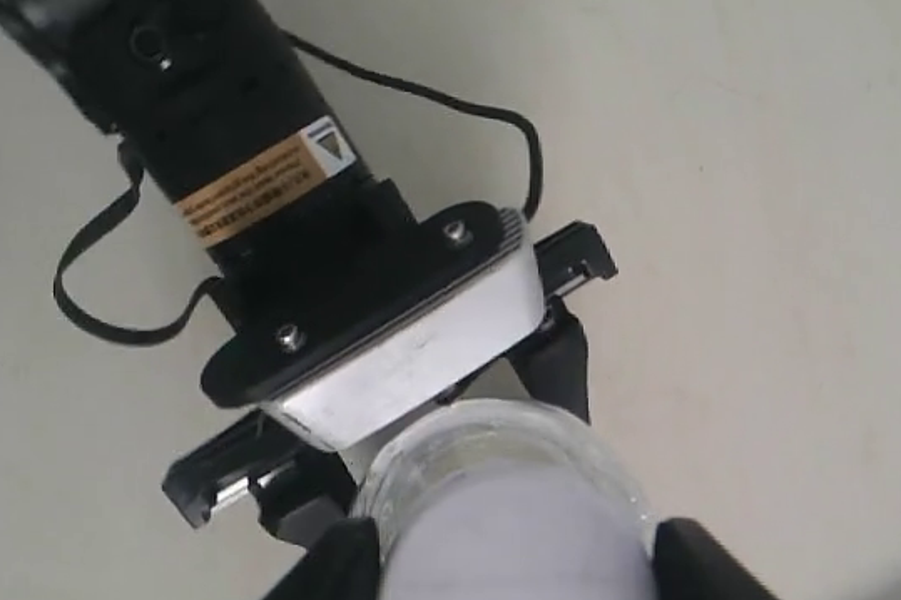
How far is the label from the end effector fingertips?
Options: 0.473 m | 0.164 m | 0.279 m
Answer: 0.164 m
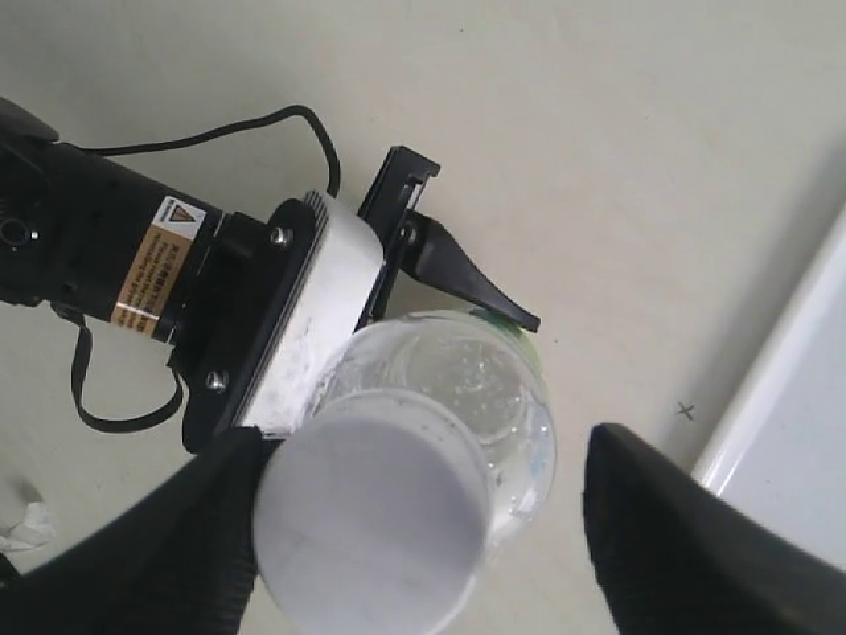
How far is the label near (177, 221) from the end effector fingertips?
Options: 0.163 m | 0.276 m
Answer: 0.163 m
